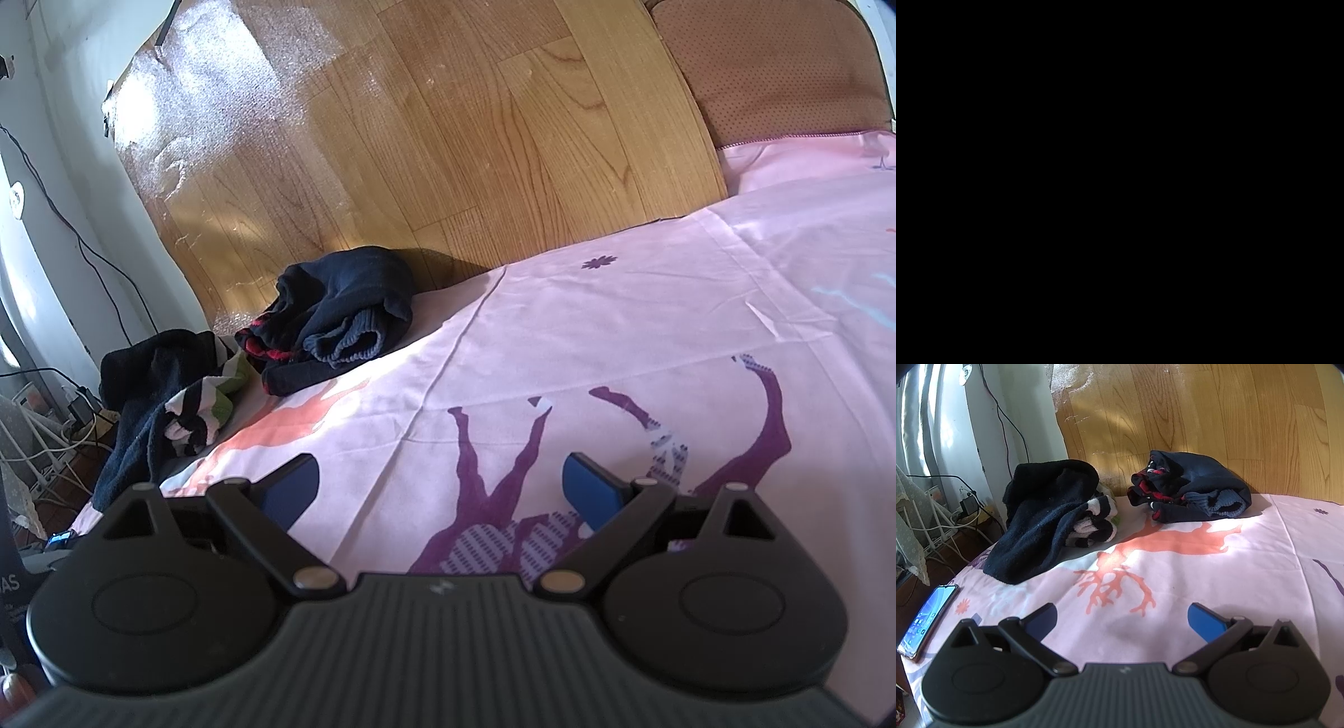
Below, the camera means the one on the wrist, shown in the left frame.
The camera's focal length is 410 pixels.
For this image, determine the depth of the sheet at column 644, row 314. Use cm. roughly 21.3 centimeters
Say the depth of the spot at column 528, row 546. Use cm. roughly 12.8 centimeters
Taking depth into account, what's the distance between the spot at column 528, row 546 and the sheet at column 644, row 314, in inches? roughly 6.0 inches
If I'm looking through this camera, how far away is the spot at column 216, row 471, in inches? roughly 10.1 inches
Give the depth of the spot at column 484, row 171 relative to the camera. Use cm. roughly 36.5 centimeters
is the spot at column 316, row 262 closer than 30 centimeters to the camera no
